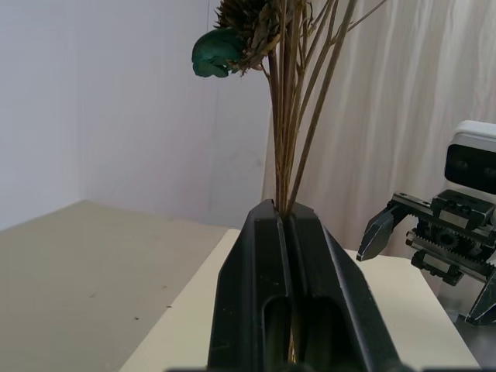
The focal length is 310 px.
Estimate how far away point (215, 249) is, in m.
0.613
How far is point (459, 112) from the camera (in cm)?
108.8
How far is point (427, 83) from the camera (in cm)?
108.6
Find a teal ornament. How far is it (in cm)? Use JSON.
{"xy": [218, 52], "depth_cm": 9.6}
